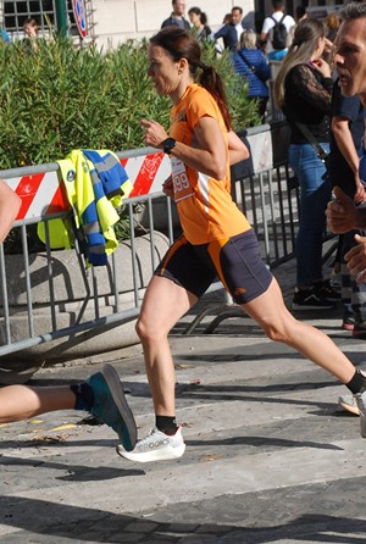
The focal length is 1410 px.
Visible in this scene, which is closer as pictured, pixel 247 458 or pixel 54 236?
pixel 247 458

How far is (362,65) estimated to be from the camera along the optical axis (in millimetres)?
4651

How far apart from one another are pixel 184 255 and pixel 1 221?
5.01 feet

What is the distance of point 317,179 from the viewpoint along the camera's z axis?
9775 millimetres

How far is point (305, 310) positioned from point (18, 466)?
3797 mm

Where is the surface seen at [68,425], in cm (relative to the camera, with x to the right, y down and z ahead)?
(-59, 79, 722)

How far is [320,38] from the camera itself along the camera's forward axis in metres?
9.38

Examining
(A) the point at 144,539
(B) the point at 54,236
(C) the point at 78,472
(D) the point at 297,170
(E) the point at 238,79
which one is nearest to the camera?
(A) the point at 144,539

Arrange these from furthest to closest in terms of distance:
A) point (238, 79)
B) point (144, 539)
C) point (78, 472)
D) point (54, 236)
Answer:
point (238, 79), point (54, 236), point (78, 472), point (144, 539)

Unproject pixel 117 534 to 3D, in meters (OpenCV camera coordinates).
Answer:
(-0.25, 1.01, 5.42)

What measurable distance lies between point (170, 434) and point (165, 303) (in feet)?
1.96

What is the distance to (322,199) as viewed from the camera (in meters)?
9.80

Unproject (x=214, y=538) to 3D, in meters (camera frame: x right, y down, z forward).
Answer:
(0.12, 1.00, 5.31)

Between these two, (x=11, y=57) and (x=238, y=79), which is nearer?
(x=11, y=57)

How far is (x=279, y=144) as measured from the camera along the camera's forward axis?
33.1ft

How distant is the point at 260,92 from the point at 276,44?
790cm

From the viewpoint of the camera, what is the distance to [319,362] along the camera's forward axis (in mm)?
6472

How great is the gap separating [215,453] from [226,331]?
9.79 ft

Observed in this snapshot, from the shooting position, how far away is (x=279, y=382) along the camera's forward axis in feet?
25.6

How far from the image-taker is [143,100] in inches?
358

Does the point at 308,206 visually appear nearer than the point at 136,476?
No

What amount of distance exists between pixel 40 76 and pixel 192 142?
2406mm

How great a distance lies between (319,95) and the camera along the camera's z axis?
31.1 ft
